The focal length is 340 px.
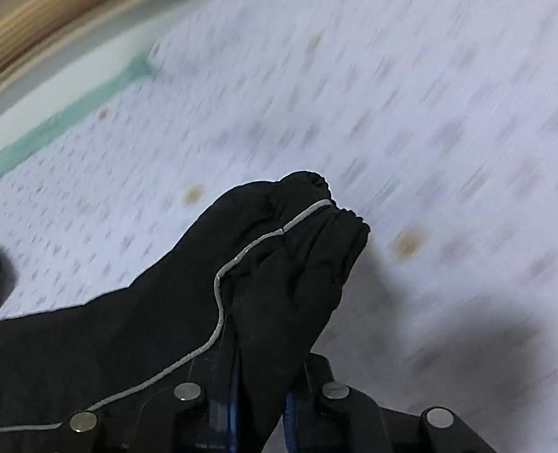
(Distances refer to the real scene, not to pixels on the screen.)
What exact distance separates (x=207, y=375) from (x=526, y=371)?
131mm

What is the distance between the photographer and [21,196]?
1.645 ft

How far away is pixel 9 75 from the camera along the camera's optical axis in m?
0.519

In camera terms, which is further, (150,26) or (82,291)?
(150,26)

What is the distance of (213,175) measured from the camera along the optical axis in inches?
12.89

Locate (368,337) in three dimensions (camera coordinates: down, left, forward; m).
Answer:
(0.062, -0.051, 0.178)

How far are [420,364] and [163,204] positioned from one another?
280 mm

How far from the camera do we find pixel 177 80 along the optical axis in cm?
48.8

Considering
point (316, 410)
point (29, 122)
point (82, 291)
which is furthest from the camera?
point (29, 122)

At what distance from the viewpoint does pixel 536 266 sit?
4.40 inches

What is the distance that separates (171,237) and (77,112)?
0.541 meters

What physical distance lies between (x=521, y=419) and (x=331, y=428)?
110 mm

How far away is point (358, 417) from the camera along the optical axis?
6.4 centimetres

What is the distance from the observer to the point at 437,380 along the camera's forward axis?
5.65 inches

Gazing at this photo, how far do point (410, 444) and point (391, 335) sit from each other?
116 mm

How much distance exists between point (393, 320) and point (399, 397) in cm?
4.3

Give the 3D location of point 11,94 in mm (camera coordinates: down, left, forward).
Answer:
(-322, 620, 564)

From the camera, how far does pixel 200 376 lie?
8.0 centimetres

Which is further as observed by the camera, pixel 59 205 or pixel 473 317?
pixel 59 205

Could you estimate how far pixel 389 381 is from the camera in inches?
6.26

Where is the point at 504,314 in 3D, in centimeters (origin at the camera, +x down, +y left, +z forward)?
(3.7, -10.0, 12.1)

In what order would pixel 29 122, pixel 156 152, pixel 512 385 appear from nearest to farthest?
pixel 512 385 → pixel 156 152 → pixel 29 122

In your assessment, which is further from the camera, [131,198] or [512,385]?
[131,198]
